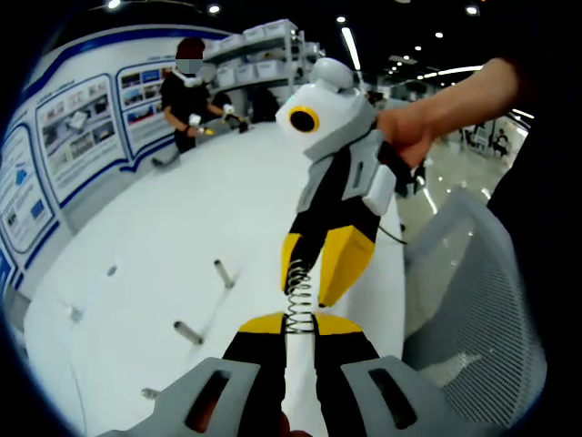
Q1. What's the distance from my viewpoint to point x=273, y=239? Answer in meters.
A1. 0.364m or so.

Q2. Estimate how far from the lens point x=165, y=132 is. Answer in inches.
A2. I'd say 71.9in.

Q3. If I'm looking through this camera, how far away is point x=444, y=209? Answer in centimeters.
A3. Its depth is about 24.3cm.

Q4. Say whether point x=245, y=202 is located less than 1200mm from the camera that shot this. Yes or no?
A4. Yes.

